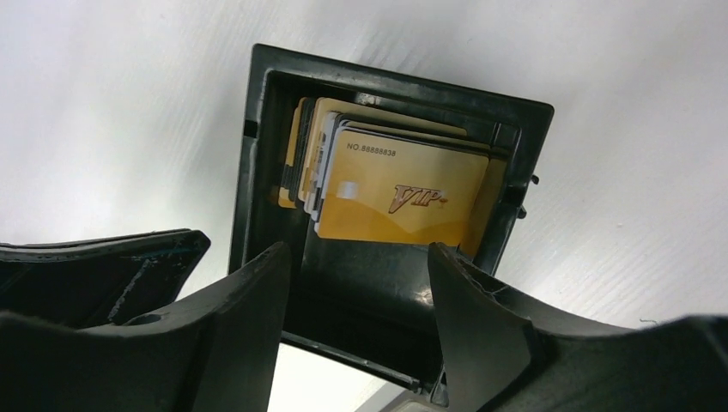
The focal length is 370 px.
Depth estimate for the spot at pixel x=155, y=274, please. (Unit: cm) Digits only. 19.2
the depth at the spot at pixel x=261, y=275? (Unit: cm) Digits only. 10.7
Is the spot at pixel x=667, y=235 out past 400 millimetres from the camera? no
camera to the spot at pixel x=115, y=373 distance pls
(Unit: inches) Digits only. 2.0
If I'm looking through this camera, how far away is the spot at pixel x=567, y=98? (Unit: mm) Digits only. 194
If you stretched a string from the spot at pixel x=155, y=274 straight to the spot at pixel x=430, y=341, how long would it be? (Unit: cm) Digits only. 16.9
